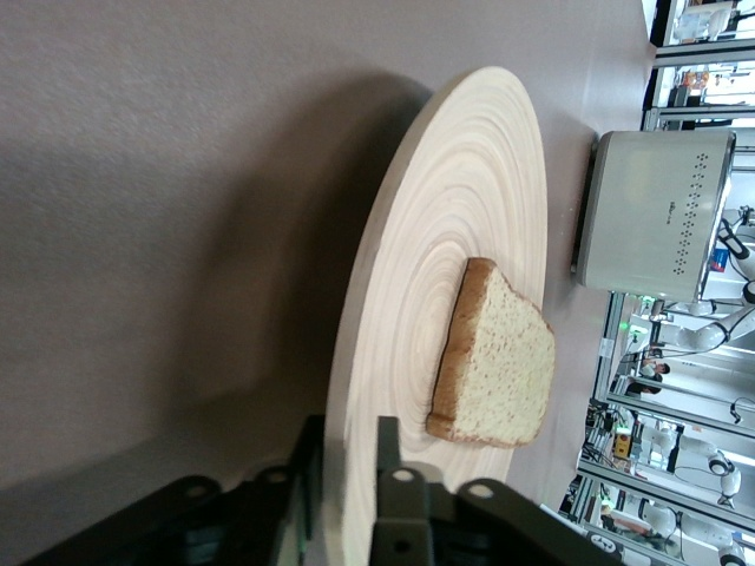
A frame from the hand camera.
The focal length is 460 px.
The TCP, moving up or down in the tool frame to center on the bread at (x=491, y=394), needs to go 2.1 cm down.
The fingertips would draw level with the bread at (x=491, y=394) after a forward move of 13.9 cm.
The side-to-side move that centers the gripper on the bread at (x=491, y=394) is 8.3 cm to the right.
